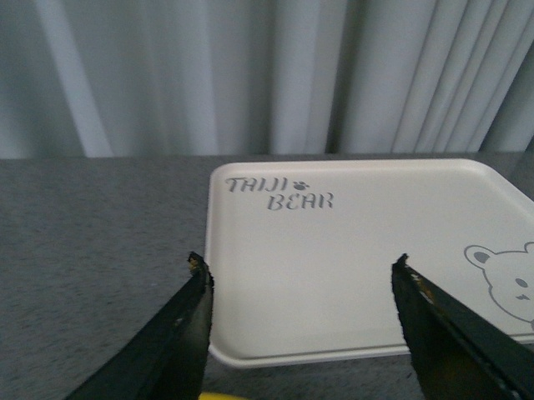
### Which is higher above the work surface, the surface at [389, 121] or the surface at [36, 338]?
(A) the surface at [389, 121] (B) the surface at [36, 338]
(A) the surface at [389, 121]

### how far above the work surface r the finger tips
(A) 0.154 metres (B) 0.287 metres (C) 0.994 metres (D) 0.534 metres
(A) 0.154 metres

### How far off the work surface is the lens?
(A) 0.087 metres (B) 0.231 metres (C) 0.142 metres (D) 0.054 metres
(B) 0.231 metres

